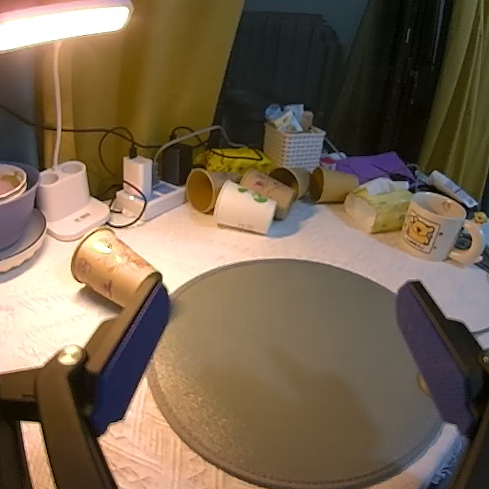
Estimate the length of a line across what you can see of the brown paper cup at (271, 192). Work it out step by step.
Physical size: about 9.3 cm
Edges: (249, 170), (289, 209)
Apparent size = sqrt((289 - 249)^2 + (209 - 170)^2) = 56 px
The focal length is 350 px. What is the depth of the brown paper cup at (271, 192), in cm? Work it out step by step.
Depth = focal length * physical size / apparent size = 350 * 9.3 / 56 = 58.1 cm
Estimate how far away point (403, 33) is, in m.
1.144
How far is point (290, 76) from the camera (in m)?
1.051
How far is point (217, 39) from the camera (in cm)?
54.4
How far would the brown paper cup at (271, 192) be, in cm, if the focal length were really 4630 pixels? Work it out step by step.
Depth = focal length * physical size / apparent size = 4630 * 9.3 / 56 = 768.9 cm
